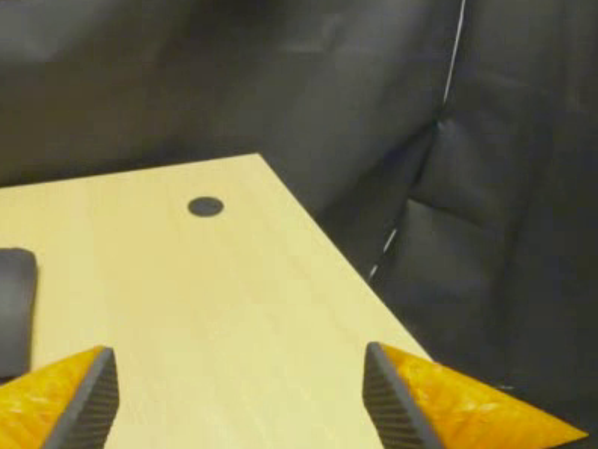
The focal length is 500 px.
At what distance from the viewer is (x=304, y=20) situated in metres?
0.734

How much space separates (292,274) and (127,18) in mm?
469

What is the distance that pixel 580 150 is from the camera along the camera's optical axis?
73.4cm

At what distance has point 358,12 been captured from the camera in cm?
76.3

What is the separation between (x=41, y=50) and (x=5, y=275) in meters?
0.365

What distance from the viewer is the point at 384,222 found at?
1114mm

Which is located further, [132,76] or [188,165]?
[188,165]

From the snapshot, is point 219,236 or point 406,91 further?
point 406,91

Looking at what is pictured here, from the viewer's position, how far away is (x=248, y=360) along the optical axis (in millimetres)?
476

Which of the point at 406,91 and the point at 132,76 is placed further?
the point at 406,91

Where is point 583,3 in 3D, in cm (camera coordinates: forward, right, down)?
(61.5, 48.7, -38.1)

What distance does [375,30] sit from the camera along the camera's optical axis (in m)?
0.790

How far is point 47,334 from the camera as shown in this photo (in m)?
0.468

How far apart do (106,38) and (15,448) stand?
67.5cm

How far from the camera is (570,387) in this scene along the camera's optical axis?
2.897 feet

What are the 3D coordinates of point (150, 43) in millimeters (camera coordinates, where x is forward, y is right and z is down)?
(645, -219, -303)

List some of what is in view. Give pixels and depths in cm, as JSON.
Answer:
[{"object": "pale wood-grain table", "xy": [209, 419], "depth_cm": 41.2}]

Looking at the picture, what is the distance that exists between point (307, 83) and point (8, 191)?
1.812 ft
